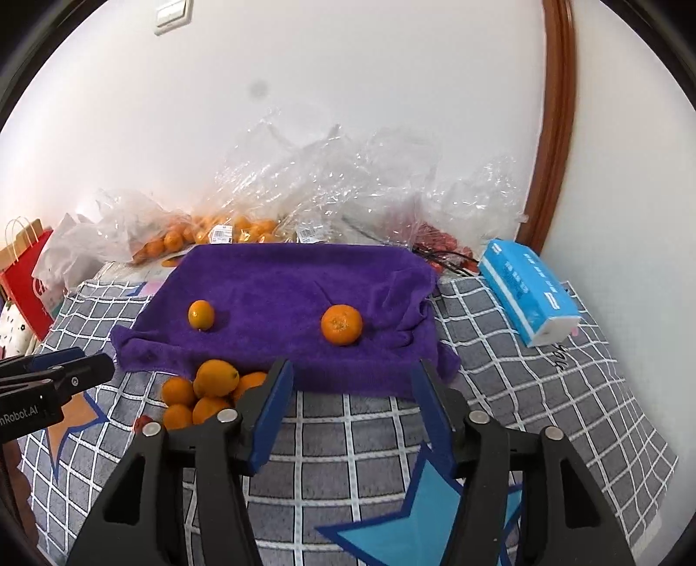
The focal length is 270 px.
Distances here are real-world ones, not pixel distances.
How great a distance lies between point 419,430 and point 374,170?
27.0 centimetres

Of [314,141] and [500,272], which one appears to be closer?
[500,272]

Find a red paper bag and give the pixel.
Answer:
[22,270]

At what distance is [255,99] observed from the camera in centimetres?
36.2

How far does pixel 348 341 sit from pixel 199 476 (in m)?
0.221

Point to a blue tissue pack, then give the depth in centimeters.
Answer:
(529, 292), 27.2 centimeters

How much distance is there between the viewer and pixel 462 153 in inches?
17.48

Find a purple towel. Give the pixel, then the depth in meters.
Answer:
(283, 296), 0.332 meters

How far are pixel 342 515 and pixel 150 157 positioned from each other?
0.665m

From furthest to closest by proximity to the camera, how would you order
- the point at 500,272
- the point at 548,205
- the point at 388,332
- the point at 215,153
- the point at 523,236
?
1. the point at 523,236
2. the point at 548,205
3. the point at 215,153
4. the point at 500,272
5. the point at 388,332

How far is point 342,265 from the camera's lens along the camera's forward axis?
14.94 inches

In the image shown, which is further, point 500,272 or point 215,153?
point 215,153

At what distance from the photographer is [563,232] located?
1.432 feet

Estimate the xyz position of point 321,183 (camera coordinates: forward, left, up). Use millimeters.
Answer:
(384, 49, 172)

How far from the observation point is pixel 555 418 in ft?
0.645

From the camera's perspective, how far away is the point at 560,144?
0.369 meters

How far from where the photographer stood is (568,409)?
7.90 inches

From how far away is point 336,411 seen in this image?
223mm

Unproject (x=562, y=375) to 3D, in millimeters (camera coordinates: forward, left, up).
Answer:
(233, -244, -93)
